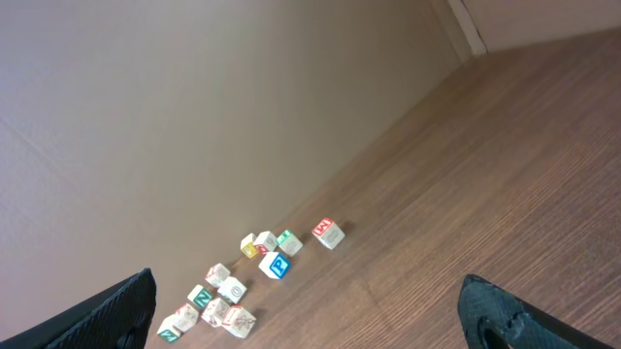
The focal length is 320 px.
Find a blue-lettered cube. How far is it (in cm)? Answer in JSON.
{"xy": [275, 263], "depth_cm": 48.9}
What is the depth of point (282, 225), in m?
0.63
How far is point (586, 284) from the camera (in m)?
0.22
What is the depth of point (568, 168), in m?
0.30
